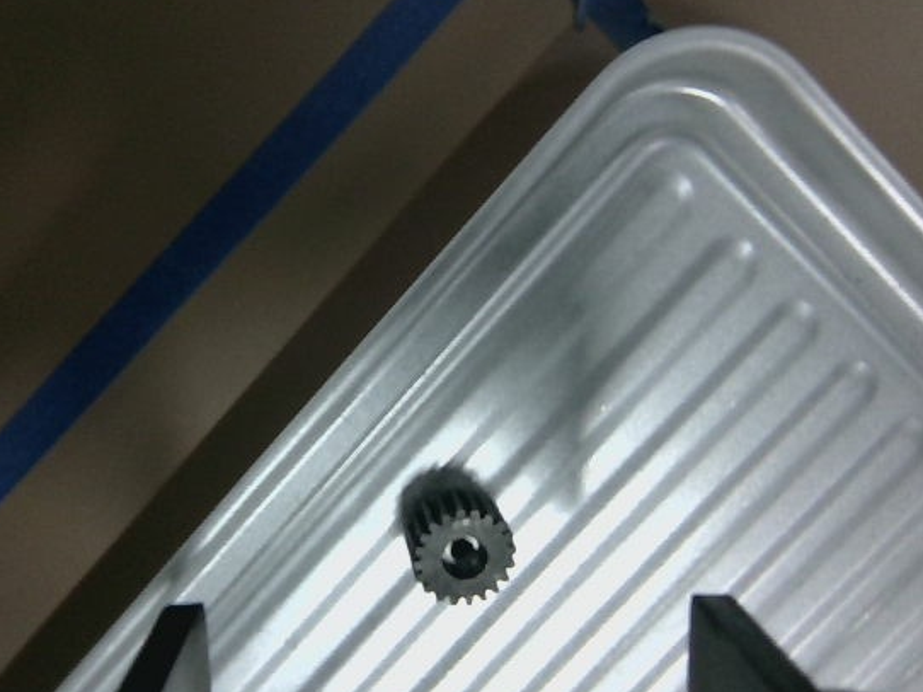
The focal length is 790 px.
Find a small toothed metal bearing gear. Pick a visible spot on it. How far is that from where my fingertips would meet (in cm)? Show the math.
Where the fingertips would meet: at (443, 617), depth: about 16.0 cm
Small toothed metal bearing gear: at (458, 536), depth: about 15.9 cm
Ahead = object depth - fingertip depth = 15.9 - 16.0 = -0.1 cm
Right of the fingertips: about 0.3 cm
Down from the fingertips: about -1.7 cm
Distance = sqrt(ahead^2 + right^2 + down^2) = sqrt((-0.1)^2 + 0.3^2 + (-1.7)^2) = 1.7 cm
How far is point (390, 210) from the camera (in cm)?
15.9
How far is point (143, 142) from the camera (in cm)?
15.4
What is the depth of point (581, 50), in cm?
15.7
